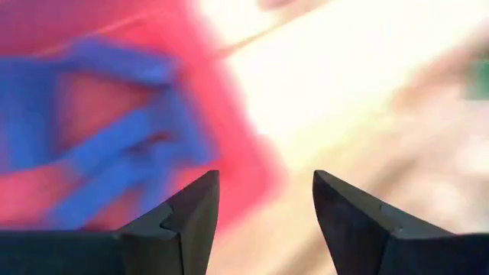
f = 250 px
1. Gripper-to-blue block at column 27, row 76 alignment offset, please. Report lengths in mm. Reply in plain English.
Lining up the fingers on the blue block at column 27, row 76 means moving them 173 mm left and 38 mm up.
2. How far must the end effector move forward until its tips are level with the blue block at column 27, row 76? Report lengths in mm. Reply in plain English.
In the gripper's forward direction, the gap from the tips to the blue block at column 27, row 76 measures 91 mm.
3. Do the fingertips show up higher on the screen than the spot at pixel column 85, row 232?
Yes.
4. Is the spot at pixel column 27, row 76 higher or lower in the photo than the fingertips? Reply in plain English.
In the photo, the spot at pixel column 27, row 76 appears higher than the fingertips.
